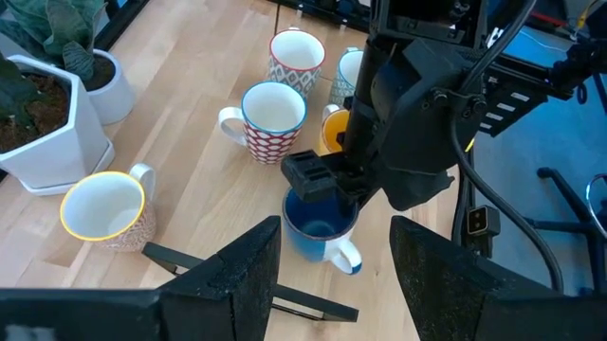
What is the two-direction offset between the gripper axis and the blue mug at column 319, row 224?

5 millimetres to the right, 138 millimetres down

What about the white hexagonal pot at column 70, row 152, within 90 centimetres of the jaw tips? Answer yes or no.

yes

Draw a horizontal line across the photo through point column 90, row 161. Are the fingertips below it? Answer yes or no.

yes

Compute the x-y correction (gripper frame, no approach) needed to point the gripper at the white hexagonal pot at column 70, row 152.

304 millimetres to the left, 49 millimetres down

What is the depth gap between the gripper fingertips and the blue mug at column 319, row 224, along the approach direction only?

around 249 millimetres

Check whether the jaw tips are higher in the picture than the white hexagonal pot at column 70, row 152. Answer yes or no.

no

